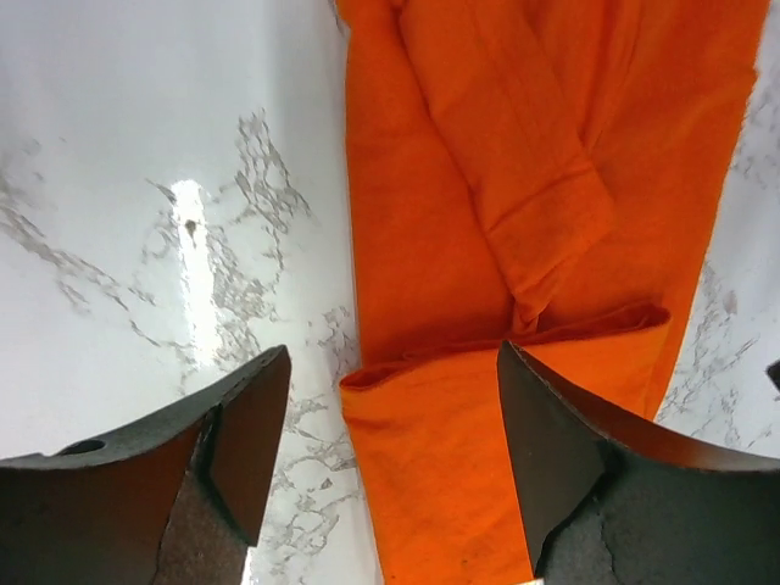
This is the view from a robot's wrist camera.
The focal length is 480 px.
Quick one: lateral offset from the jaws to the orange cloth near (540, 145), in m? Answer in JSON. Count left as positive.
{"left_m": -0.06}

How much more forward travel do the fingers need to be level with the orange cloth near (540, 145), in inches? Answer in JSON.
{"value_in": 4}

